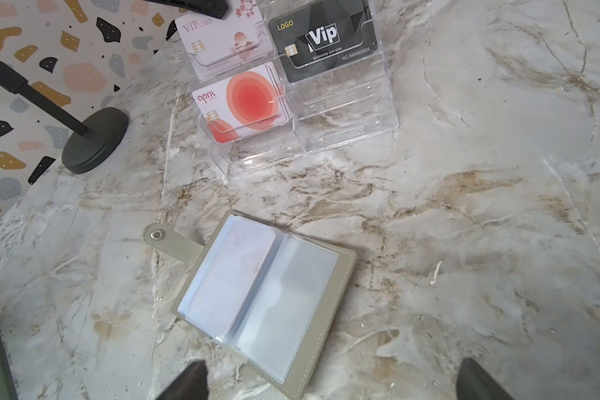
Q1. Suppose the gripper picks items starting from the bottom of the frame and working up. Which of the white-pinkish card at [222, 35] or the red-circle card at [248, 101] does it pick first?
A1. the red-circle card

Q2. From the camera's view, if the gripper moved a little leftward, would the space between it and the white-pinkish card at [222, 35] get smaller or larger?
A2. smaller

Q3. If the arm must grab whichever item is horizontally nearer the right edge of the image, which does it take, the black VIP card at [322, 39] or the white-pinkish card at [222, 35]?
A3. the black VIP card

